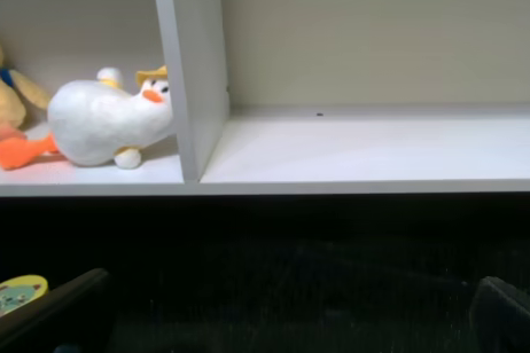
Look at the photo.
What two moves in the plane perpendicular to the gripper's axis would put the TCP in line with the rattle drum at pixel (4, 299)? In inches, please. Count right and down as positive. [-9, 7]
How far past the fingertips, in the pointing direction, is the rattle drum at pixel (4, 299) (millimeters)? 138
